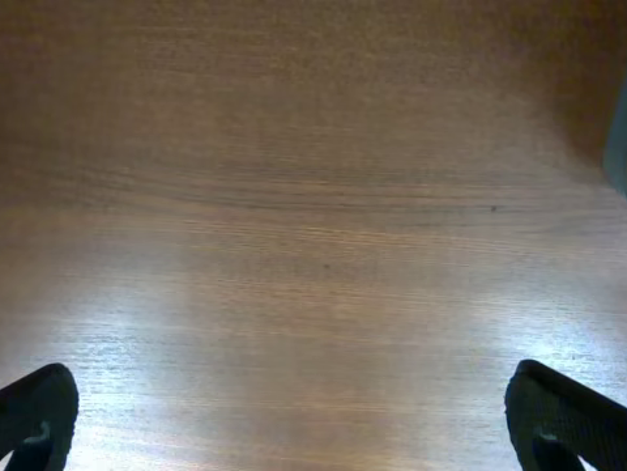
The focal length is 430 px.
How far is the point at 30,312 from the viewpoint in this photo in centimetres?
34.5

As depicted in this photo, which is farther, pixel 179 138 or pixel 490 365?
pixel 490 365

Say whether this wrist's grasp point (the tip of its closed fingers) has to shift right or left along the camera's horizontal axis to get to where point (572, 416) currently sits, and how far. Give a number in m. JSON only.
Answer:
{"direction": "right", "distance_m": 0.050}

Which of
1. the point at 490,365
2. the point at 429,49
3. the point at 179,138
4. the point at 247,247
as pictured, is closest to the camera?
the point at 429,49

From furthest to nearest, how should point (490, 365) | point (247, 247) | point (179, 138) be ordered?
point (490, 365)
point (247, 247)
point (179, 138)

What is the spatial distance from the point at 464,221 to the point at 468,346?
4.21 inches

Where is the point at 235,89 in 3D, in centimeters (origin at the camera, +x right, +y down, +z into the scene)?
(-5.3, -9.9, 28.6)

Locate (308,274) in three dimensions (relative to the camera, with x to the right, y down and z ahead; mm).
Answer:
(-4, 30, 329)

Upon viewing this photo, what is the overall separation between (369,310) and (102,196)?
0.727 feet

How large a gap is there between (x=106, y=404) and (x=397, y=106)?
35.1cm

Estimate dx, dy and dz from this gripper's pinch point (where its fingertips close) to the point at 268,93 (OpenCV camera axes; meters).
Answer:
(-0.027, -0.130, 0.192)

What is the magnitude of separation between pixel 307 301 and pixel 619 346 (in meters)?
0.256

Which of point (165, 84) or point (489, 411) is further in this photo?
point (489, 411)

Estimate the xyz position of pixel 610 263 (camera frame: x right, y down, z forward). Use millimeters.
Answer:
(225, 21, 323)

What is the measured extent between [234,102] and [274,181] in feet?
0.198

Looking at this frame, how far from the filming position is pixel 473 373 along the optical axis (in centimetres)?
35.7

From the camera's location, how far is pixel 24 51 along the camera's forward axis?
280 millimetres

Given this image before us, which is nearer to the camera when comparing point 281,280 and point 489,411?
point 281,280

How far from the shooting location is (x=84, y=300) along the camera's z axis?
13.39 inches

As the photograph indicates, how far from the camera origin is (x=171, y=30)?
0.275 metres

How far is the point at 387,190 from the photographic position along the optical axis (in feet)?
1.008

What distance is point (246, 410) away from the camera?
1.223 ft

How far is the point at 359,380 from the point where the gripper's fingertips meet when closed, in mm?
283

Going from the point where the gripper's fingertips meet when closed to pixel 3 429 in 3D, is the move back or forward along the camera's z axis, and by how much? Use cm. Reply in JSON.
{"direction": "back", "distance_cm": 2.6}

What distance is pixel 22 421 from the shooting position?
74mm

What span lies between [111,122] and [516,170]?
0.287m

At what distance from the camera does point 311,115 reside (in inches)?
11.47
